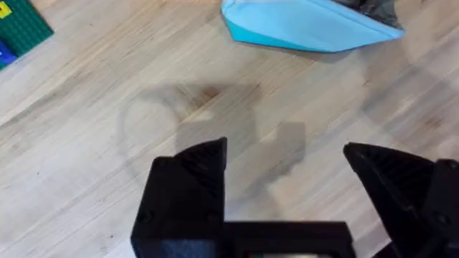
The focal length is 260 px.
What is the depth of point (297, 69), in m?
0.394
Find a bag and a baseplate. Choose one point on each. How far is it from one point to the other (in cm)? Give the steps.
Bag: pixel (308, 29), depth ≈ 34.9 cm
Baseplate: pixel (21, 29), depth ≈ 34.9 cm
Offset across the image ≈ 38.4 cm
Depth offset = 34.9 - 34.9 = 0.0 cm
Distance = sqrt(offset across the image^2 + depth offset^2) = sqrt(38.4^2 + 0.0^2) = 38.4 cm
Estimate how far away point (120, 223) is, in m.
0.372
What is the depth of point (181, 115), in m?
0.377
